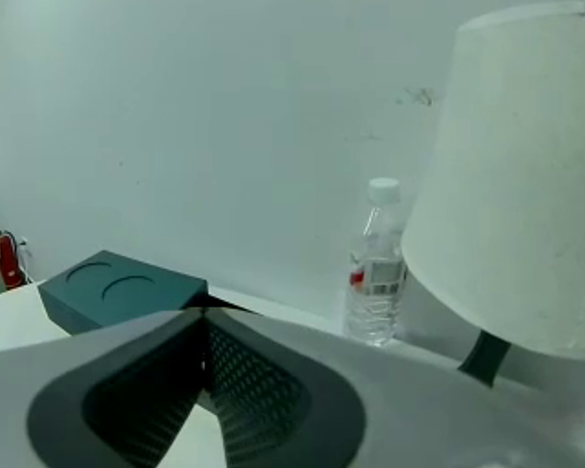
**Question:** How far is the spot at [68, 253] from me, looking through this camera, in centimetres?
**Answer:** 81.4

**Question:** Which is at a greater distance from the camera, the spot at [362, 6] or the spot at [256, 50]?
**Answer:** spot at [256, 50]

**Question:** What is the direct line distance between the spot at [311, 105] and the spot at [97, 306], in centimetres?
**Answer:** 39.3

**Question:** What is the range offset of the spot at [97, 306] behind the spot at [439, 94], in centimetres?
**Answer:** 4.7

